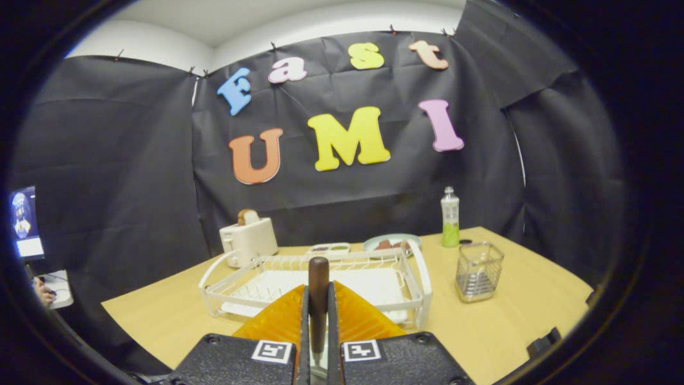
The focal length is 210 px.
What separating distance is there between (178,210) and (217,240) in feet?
0.977

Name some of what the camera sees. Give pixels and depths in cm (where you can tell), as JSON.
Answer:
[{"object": "emptied dish rack", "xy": [418, 275]}, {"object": "tabletop", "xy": [520, 327]}, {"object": "orange plate", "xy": [353, 318], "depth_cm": 8.6}, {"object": "basket", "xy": [478, 279], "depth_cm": 28.8}]

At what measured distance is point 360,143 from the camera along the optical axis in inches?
36.10

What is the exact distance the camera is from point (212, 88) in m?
1.023

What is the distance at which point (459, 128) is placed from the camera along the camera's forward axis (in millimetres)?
817

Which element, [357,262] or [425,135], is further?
[425,135]

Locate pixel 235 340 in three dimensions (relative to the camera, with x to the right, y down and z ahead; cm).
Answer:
(-4.0, 6.6, 5.2)

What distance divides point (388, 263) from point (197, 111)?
1396 millimetres

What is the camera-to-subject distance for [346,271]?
0.508 m

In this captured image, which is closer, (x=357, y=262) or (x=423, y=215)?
(x=357, y=262)

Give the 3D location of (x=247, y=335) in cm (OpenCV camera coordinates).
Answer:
(-4.0, 7.3, 6.3)

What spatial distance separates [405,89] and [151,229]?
1476 millimetres

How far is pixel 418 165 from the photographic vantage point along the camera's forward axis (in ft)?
2.808

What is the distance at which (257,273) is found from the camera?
1.747 feet

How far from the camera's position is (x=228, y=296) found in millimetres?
277

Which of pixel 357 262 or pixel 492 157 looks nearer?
pixel 357 262

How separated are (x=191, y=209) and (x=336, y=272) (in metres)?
0.930

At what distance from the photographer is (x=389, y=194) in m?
0.881
